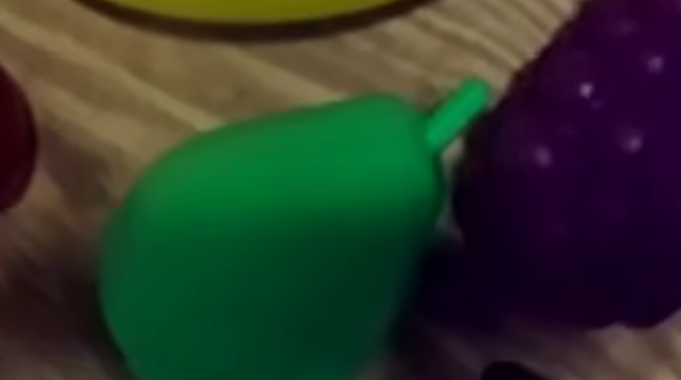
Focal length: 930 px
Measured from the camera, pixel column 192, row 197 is 18.9 cm away.
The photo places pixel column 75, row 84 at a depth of 24.9 cm.
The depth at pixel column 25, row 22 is 24.9 cm.
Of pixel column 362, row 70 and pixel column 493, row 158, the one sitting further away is pixel column 362, row 70.
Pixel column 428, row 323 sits 24.2 cm from the camera.
